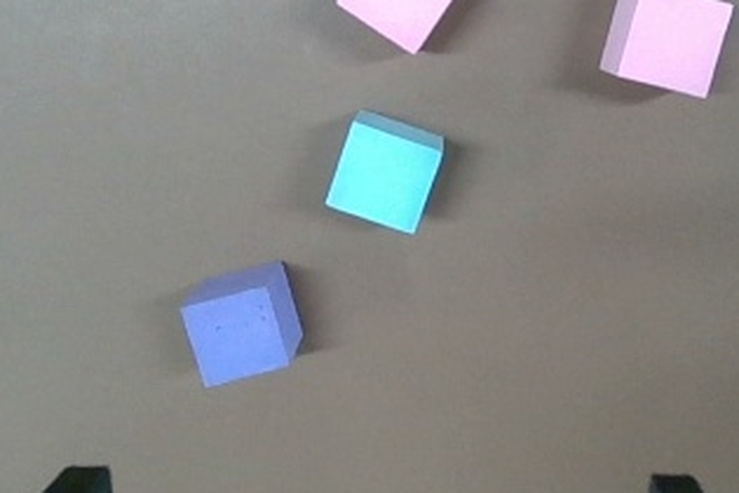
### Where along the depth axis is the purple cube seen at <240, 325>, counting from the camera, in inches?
24.2 in

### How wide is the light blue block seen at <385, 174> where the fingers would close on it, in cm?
6.3 cm

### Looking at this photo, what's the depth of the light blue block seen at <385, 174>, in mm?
595 mm

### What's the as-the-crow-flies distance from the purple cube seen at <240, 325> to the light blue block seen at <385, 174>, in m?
0.143 m

